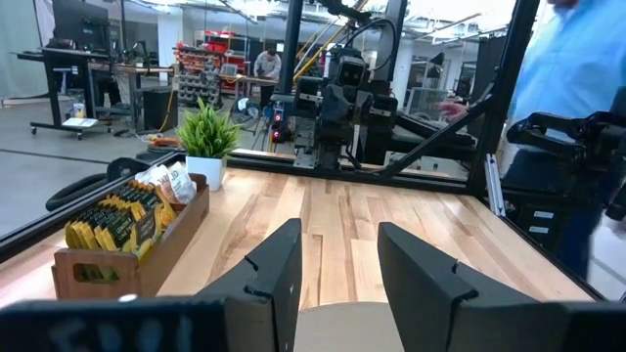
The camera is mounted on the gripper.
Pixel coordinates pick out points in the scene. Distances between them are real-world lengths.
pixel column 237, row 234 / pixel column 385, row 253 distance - 31.8 cm
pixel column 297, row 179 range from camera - 55.7 cm
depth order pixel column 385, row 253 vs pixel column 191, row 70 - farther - pixel column 191, row 70
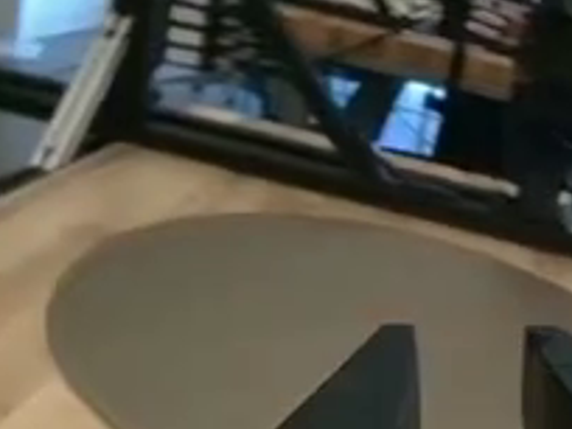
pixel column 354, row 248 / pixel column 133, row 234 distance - 15.9 cm
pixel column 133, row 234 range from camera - 63.2 cm
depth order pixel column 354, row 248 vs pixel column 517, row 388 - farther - pixel column 354, row 248
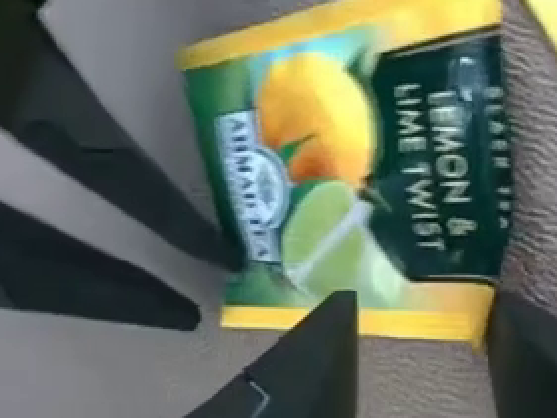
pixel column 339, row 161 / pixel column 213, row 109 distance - 3.8 cm
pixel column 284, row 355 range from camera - 8.1 cm
